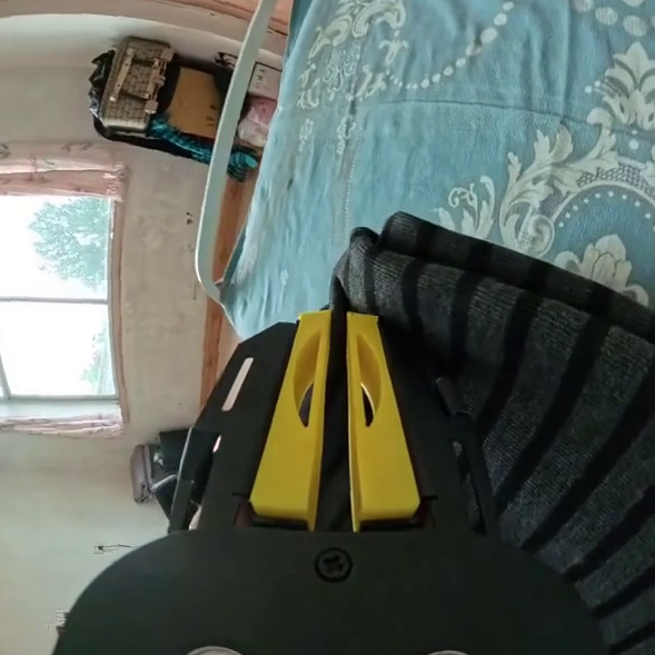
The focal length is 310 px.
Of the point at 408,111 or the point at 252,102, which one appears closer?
the point at 408,111

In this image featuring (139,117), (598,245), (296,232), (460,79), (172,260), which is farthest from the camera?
(172,260)

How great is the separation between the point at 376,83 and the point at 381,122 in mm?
72

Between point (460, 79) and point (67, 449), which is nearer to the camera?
point (460, 79)

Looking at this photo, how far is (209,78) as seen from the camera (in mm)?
1622

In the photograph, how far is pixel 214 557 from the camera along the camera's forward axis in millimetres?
45

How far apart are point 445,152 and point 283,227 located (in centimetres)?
35.7

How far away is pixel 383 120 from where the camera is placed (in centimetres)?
33.8

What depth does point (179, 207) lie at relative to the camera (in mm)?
2675

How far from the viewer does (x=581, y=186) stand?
16.6 centimetres

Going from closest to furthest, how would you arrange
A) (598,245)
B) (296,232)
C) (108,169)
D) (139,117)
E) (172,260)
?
1. (598,245)
2. (296,232)
3. (139,117)
4. (108,169)
5. (172,260)

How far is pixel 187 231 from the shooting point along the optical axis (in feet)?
9.311

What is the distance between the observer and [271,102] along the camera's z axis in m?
1.723

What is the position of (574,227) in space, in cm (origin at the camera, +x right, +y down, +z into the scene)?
(17.8, -7.2, 17.5)

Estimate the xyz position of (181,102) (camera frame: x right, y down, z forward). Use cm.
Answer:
(-97.4, -147.3, 162.0)

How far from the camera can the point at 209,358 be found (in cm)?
355.9

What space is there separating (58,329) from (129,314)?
947 mm

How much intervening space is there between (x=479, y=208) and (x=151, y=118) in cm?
221.1

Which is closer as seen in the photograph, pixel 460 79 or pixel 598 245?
pixel 598 245

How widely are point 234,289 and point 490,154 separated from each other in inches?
26.18

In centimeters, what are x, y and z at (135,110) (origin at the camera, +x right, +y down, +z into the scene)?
(-119.1, -131.7, 142.7)

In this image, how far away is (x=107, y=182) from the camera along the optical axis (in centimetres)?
216.6

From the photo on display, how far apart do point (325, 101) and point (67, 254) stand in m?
3.276
